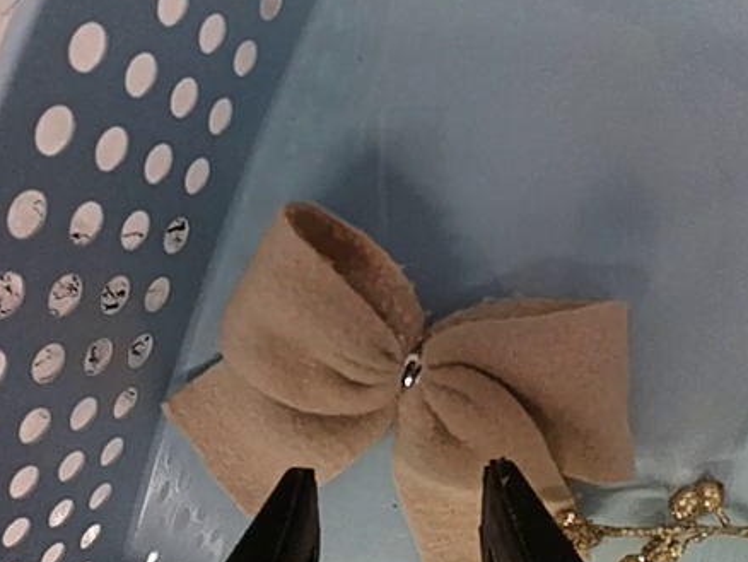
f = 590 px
Q1. Right or left: which direction should I push the gold sprig to widen its gap from the photo's centre line?
A1. Right

Q2. Looking from the camera, on which side of the gold sprig would you find the tan felt bow, left or right?
A2. Left

Q3. Sweeping your eyes across from the right edge, would the tan felt bow be seen before or after the midpoint?
A3. Before

Q4. With y pointing up, when moving the mouse from the tan felt bow to the gold sprig, is the vertical offset negative or positive?
A4. Negative

Q5. Pushing it toward the image centre, which direction does the pale blue perforated basket at (250, 33) go: right or left?
A5. Right

